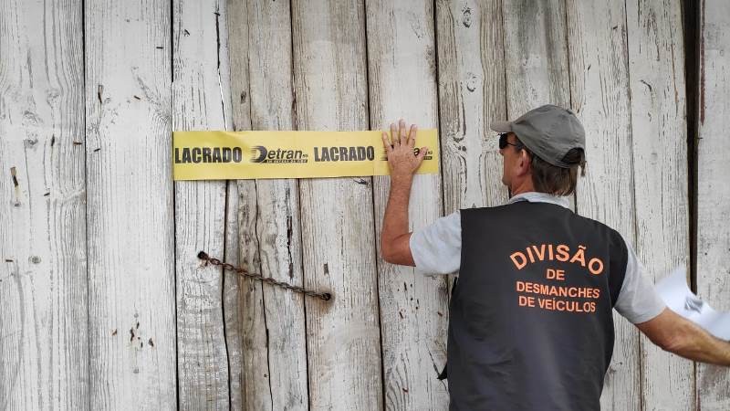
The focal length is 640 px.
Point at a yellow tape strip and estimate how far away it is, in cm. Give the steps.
Pixel: (287, 154)
Edges: (172, 156), (437, 152)
Size in the image = √((437 - 172)² + (156 - 152)²) = 265 px
Actual size ≈ 82.3 cm
Distance = focal length × actual size / size in the image = 640 × 82.3 / 265 = 198.8 cm
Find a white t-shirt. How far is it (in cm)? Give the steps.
Pixel: (448, 259)
Edges: (411, 234), (663, 301)
Size in the image = √((663 - 411)² + (301 - 234)²) = 261 px
Actual size ≈ 72.8 cm
Distance = focal length × actual size / size in the image = 640 × 72.8 / 261 = 178.5 cm
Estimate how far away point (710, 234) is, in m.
2.218
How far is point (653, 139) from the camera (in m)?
2.198
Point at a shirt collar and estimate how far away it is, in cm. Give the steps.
Pixel: (540, 198)
Edges: (510, 198), (569, 201)
Size in the image = √((569 - 510)² + (201 - 198)²) = 59 px
Actual size ≈ 16.7 cm
Distance = focal length × actual size / size in the image = 640 × 16.7 / 59 = 181.2 cm
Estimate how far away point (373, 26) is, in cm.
205.4
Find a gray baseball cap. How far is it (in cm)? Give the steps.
Pixel: (547, 132)
Edges: (492, 122), (585, 140)
Size in the image = √((585 - 492)² + (140 - 122)²) = 95 px
Actual size ≈ 26.6 cm
Distance = focal length × actual size / size in the image = 640 × 26.6 / 95 = 179.2 cm
